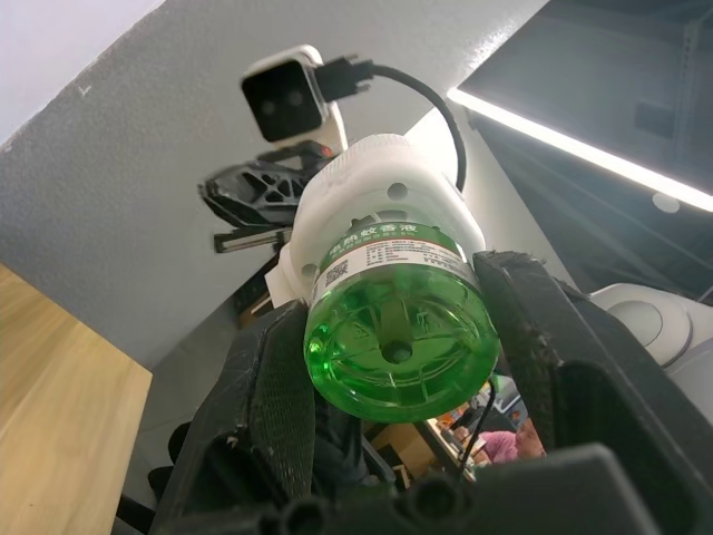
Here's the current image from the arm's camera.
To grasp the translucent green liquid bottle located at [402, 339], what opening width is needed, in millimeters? About 40mm
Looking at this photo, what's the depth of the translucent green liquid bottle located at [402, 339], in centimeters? About 9.9cm
